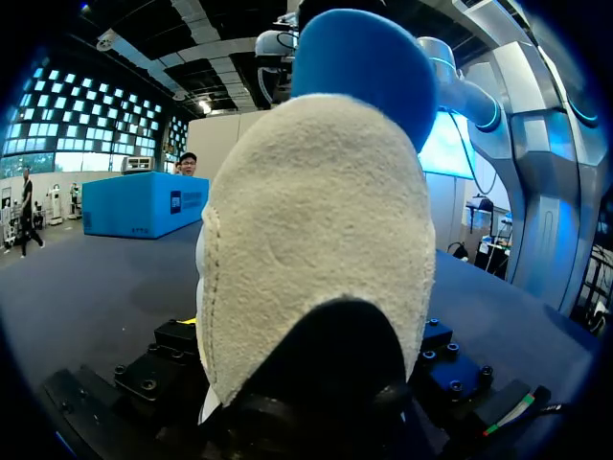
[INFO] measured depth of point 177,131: 4.73 m
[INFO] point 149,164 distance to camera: 2.67 m
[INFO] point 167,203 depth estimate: 0.38 m
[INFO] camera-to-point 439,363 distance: 0.05 m
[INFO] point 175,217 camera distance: 0.43 m
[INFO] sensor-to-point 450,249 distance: 2.21 m
